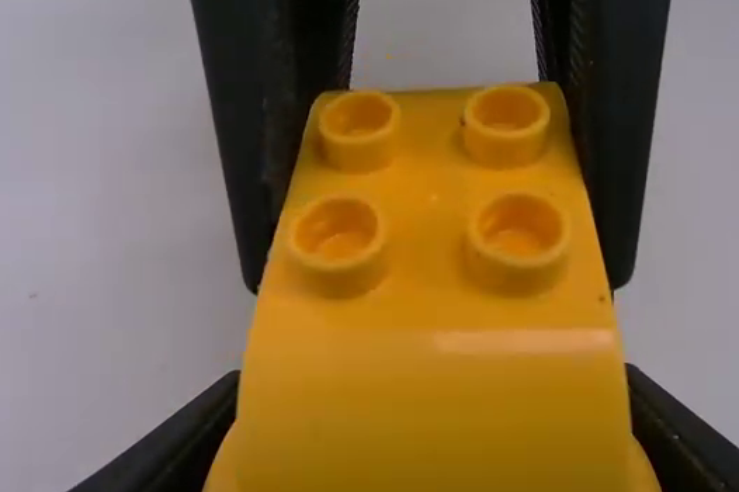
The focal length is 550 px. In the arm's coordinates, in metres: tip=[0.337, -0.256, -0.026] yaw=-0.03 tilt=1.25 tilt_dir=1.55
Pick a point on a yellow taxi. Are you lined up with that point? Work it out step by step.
Yellow taxi: at (437, 421)
Spot straight below the gripper: (429, 398)
Gap right in the image ≈ 0.002 m
Gap up in the image ≈ -0.023 m
Image right, in the arm's axes = (cos(yaw), sin(yaw)) = (cos(-0.03), sin(-0.03)) = (1.000, -0.030)
Image up, in the arm's axes = (-sin(yaw), cos(yaw)) = (0.030, 1.000)
Move = gap right × image right + gap up × image up = 0.002 × (1.000, -0.030) + (-0.023) × (0.030, 1.000) = (0.001, -0.023) m
Goal = tip + move = (0.337, -0.256) + (0.001, -0.023) = (0.338, -0.279) m
Distance to move = √(0.001² + (-0.023)²) = 0.023 m
Lined up (within 0.02 m)? 0.023 ≥ 0.02, so no
